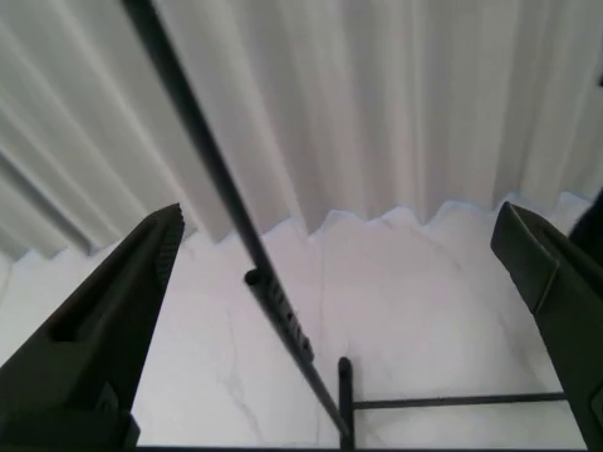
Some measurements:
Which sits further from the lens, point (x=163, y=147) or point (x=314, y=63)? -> Comparing point (x=314, y=63) with point (x=163, y=147), the object at greater depth is point (x=163, y=147).
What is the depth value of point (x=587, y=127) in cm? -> The camera is separated from point (x=587, y=127) by 114 cm.
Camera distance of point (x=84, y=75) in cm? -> Measured from the camera, point (x=84, y=75) is 109 cm away.
